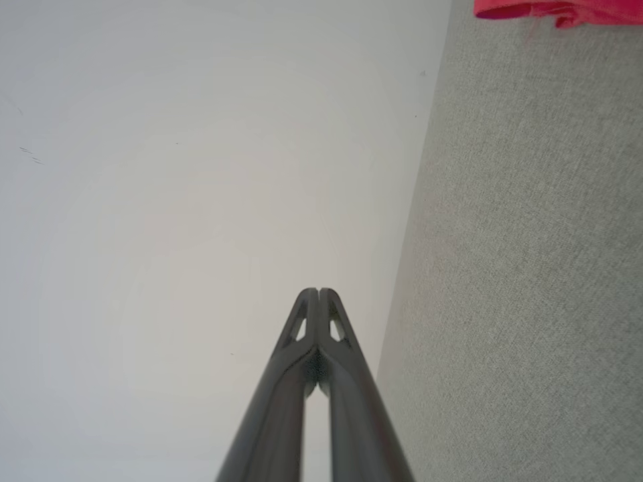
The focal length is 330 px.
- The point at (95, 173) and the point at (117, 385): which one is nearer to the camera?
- Out of the point at (95, 173) and the point at (117, 385), closest to the camera is the point at (95, 173).
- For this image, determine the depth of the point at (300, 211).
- From where the picture was taken, the point at (300, 211) is about 66 cm away.
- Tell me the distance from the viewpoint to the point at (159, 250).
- The image puts the point at (159, 250) at a depth of 66 cm.
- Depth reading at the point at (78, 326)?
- In camera coordinates, the point at (78, 326) has a depth of 70 cm.
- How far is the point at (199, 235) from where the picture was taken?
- The distance between the lens and the point at (199, 235) is 66 cm.
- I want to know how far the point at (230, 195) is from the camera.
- Relative to the camera, the point at (230, 195) sits at a depth of 64 cm.
